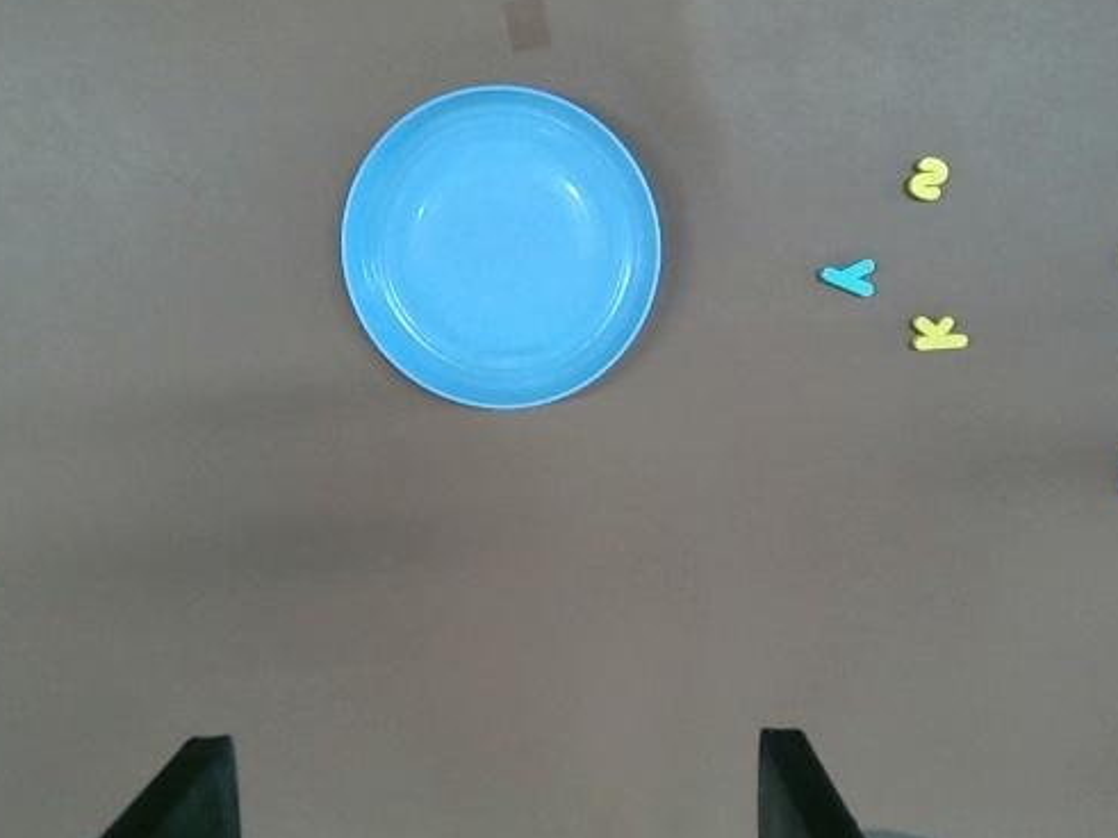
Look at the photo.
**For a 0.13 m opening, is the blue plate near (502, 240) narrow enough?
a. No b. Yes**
a

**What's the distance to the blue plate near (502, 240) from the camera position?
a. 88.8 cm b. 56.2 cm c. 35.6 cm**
b

